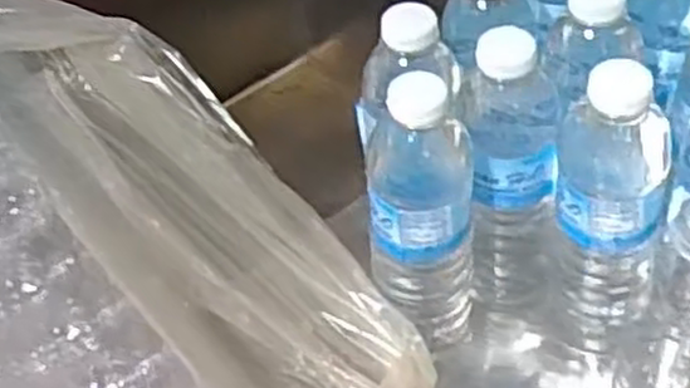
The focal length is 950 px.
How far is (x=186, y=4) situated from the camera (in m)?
1.090

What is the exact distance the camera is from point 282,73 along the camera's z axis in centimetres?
126.6

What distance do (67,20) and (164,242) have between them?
182 millimetres

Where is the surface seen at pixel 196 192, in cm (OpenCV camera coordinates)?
(-10.2, -0.1, 65.4)

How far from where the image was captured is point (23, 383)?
2.397 feet

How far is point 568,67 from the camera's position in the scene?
545 millimetres

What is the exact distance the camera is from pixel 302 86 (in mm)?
1219

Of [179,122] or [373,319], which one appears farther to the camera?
[179,122]

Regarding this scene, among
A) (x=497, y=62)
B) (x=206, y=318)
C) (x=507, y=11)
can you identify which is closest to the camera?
(x=497, y=62)

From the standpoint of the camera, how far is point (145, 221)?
66.1cm

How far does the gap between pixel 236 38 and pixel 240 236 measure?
60.3 cm

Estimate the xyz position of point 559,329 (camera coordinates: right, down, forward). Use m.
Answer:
(0.139, 0.087, 0.624)

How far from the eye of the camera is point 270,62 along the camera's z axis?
49.55 inches

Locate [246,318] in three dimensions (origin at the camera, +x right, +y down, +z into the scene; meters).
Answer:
(-0.064, 0.081, 0.627)

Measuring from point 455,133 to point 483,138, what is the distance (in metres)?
0.030

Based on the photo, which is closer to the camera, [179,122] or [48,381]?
[179,122]

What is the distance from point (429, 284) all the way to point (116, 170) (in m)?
0.249

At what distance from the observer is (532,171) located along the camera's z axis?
0.546m

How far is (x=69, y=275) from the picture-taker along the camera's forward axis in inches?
30.11

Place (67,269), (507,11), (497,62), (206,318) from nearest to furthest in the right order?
(497,62)
(507,11)
(206,318)
(67,269)

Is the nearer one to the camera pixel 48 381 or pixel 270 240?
pixel 270 240

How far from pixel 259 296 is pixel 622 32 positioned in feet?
0.915

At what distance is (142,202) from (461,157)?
25.1 cm
